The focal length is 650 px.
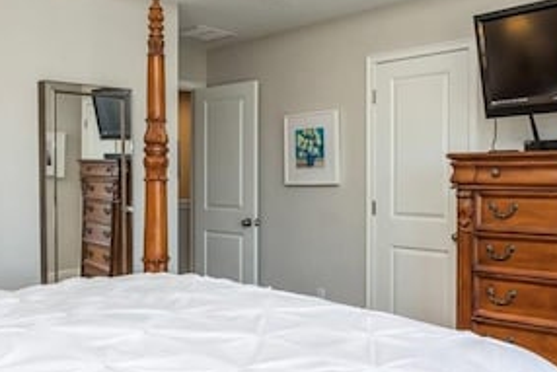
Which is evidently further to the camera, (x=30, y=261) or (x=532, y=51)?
(x=30, y=261)

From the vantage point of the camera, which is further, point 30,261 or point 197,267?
point 197,267

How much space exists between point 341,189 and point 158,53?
1872 mm

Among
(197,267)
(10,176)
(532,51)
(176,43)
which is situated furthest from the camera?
(197,267)

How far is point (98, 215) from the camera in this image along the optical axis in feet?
12.8

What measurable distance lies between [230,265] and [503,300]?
279 centimetres

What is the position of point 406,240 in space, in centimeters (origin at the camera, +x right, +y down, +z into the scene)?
(82, 34, 402)

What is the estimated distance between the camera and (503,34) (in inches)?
120

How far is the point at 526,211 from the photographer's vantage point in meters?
2.73

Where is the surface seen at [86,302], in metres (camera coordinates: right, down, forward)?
(-0.55, 0.34, 2.00)

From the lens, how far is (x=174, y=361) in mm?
1305

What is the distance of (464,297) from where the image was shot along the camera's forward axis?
2.96 metres

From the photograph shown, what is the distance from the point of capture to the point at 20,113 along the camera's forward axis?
11.9ft

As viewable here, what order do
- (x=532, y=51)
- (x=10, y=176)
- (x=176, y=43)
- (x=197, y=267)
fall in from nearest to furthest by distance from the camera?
(x=532, y=51) → (x=10, y=176) → (x=176, y=43) → (x=197, y=267)

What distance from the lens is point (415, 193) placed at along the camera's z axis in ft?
13.0

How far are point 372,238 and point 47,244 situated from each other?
193cm

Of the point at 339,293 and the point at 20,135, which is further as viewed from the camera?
the point at 339,293

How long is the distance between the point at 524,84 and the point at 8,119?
8.72ft

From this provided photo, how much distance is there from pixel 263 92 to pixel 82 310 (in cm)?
339

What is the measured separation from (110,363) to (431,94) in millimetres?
2993

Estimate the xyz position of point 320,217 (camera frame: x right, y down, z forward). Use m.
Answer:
(0.31, 0.22, 4.59)

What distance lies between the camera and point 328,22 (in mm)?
4528

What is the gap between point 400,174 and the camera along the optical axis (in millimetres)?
4052
